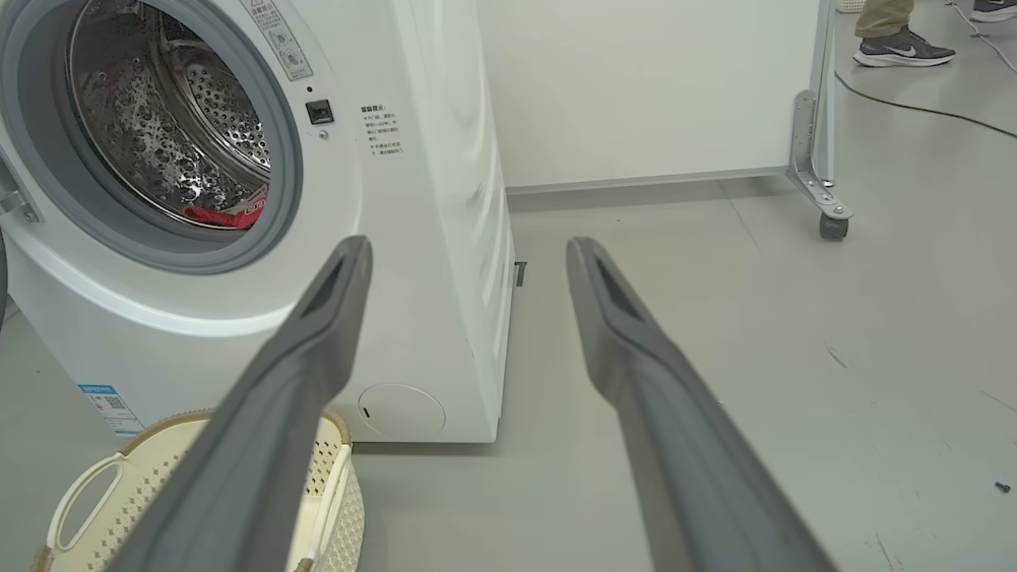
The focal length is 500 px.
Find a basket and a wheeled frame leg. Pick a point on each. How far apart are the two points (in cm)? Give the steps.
Basket: pixel (329, 522), depth ≈ 43.7 cm
Wheeled frame leg: pixel (835, 217), depth ≈ 86.0 cm
Difference in the image plane ≈ 83.0 cm
Depth difference = 86.0 − 43.7 = 42.3 cm
Straight-line distance = √(difference in the image plane² + depth difference²) = √(83.0² + 42.3²) = 93.2 cm
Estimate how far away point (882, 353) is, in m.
0.659
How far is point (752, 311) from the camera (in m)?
0.778
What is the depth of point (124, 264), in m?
0.585
